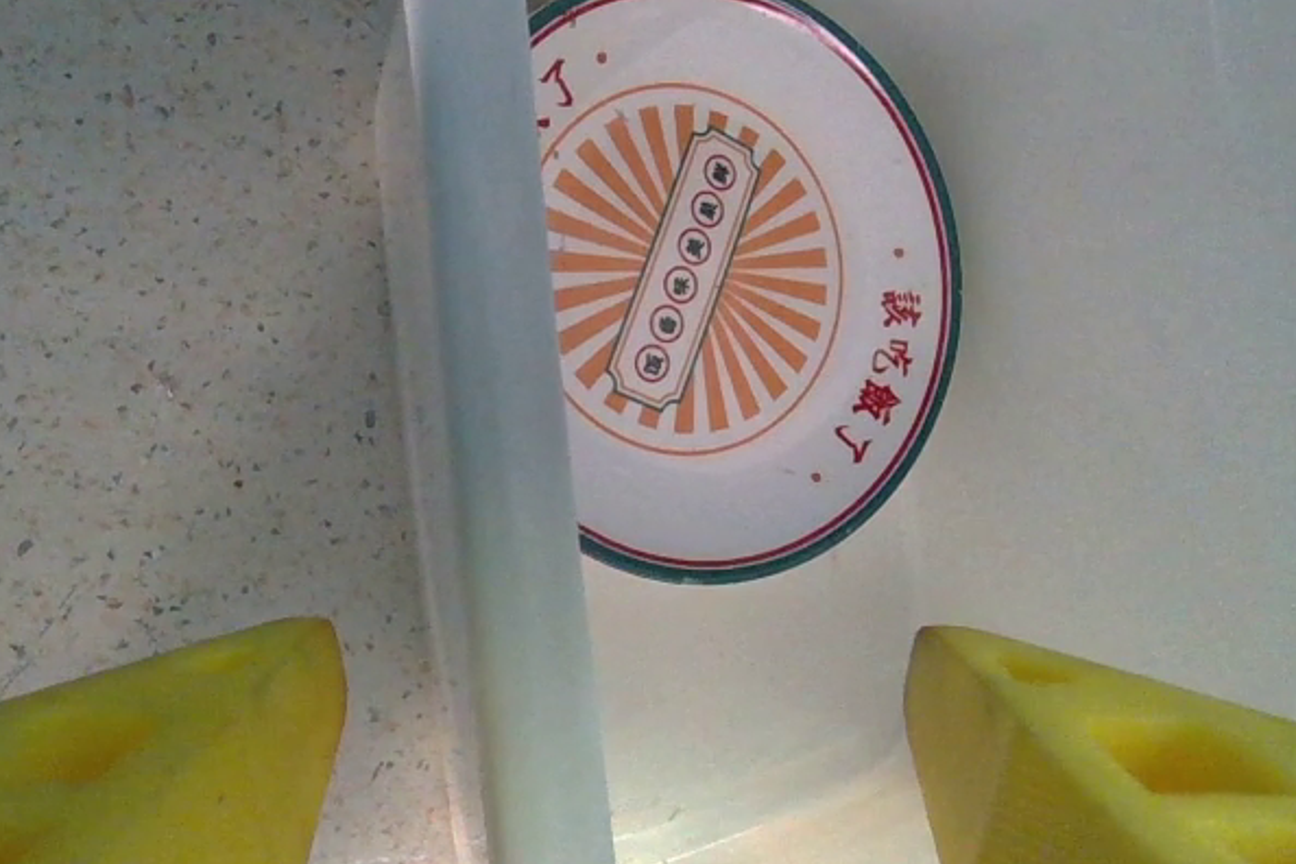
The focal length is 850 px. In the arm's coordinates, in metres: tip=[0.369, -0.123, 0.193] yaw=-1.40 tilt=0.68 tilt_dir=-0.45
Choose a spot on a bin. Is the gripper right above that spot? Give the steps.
Bin: at (1102, 273)
Going straight down, the gripper lands at: (616, 666)
Offset right in the picture ≈ 0.197 m
Offset up in the picture ≈ 0.071 m
Picture right, in the arm's axes = (cos(yaw), sin(yaw)) = (cos(-1.40), sin(-1.40)) = (0.170, -0.985)
Picture up, in the arm's axes = (-sin(yaw), cos(yaw)) = (0.985, 0.170)
Move = offset right * picture right + offset up * picture up = 0.197 * (0.170, -0.985) + 0.071 * (0.985, 0.170) = (0.103, -0.182) m
Goal = tip + move = (0.369, -0.123) + (0.103, -0.182) = (0.472, -0.305) m
Length of the move = sqrt(0.103^2 + (-0.182)^2) = 0.209 m
Lined up (within 0.02 m)? 0.209 >= 0.02, so no
